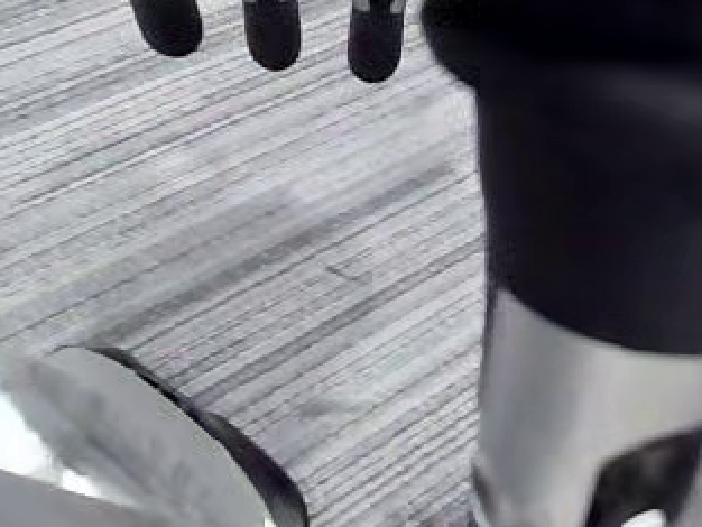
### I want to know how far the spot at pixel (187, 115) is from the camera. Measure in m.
0.543

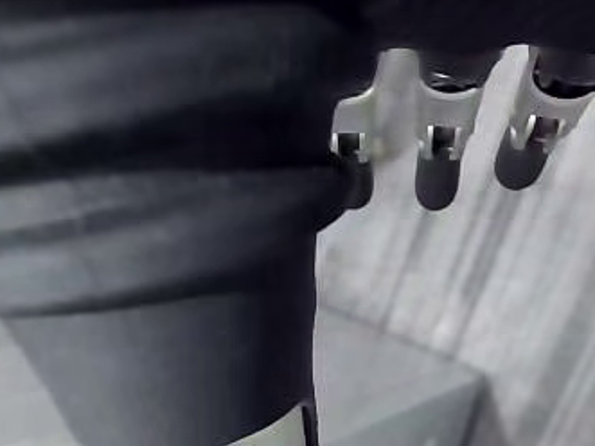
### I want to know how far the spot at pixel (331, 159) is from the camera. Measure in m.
0.077

